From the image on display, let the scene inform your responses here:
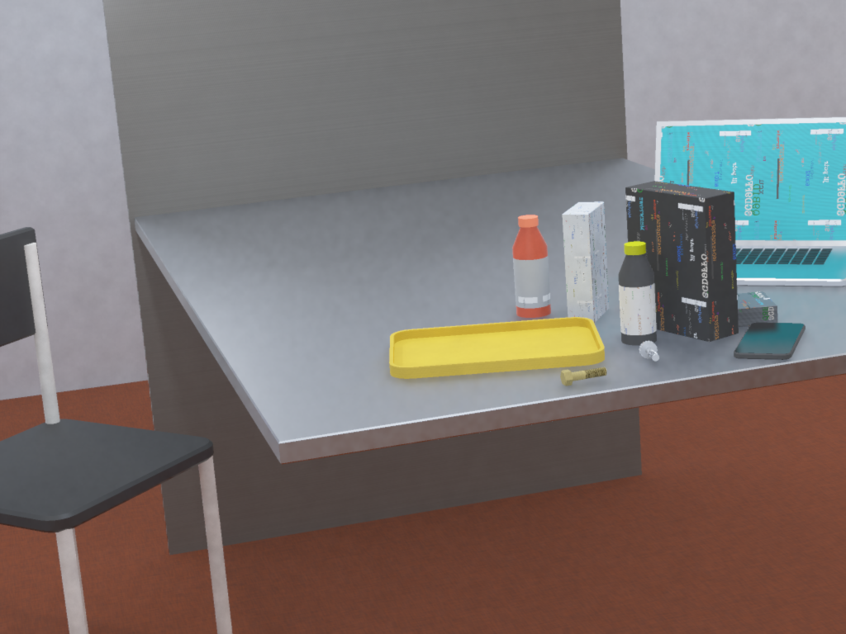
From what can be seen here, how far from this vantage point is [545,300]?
2588 millimetres

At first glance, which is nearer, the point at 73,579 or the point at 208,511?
the point at 73,579

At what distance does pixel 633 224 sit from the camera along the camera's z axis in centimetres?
246.1

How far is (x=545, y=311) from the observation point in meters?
2.591

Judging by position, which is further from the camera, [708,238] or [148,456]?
[148,456]

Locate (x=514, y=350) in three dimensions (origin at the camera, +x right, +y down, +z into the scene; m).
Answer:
(0.129, 0.047, 2.407)

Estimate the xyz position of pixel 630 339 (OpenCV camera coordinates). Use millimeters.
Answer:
(293, 32, 2397)

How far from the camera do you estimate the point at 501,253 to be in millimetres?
3048

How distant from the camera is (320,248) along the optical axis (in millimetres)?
3209

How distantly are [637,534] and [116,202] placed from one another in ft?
7.000

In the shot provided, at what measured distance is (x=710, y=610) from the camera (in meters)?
3.363

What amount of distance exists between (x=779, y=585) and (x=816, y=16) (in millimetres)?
2649

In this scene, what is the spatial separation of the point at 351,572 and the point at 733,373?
63.86 inches

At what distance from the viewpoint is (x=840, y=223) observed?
2849 millimetres

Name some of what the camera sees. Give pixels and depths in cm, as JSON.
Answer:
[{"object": "laptop", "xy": [770, 191], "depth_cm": 289.4}]

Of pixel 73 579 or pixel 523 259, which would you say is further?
pixel 73 579

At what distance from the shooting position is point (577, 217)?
2.491 metres

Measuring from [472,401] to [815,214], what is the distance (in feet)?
3.086
